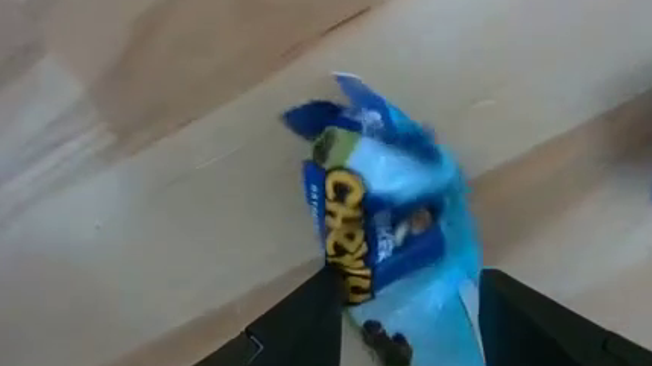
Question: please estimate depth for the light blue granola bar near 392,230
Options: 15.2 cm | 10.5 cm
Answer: 10.5 cm

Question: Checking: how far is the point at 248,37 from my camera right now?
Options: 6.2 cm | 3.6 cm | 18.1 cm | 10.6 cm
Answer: 10.6 cm

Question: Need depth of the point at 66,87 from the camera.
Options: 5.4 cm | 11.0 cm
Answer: 11.0 cm

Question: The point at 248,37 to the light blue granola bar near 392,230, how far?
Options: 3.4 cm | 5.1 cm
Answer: 5.1 cm

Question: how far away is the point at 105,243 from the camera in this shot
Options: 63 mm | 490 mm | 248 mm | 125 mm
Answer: 125 mm

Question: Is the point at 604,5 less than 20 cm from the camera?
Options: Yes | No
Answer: Yes

